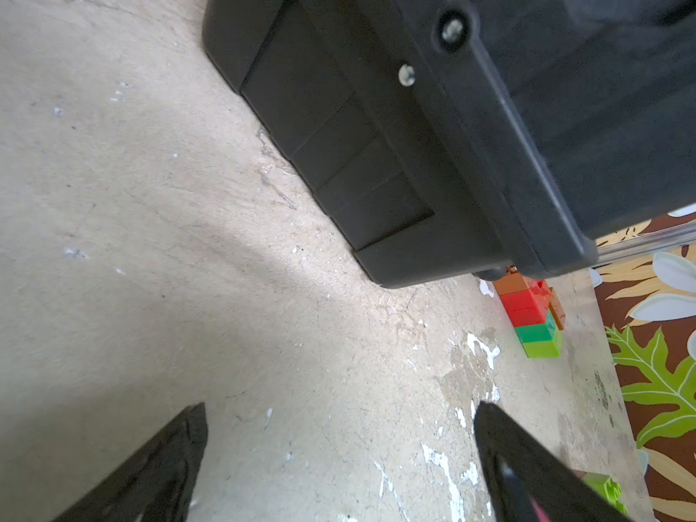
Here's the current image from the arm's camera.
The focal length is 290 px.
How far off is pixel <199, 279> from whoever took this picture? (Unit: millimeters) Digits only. 126
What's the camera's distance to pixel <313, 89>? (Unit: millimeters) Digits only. 137
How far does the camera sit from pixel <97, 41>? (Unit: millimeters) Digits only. 124
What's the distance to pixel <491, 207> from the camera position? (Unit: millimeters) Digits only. 115
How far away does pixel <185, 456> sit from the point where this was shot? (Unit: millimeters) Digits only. 84
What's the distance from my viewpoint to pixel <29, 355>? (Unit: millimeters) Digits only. 88
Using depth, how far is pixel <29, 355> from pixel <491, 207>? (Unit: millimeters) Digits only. 162
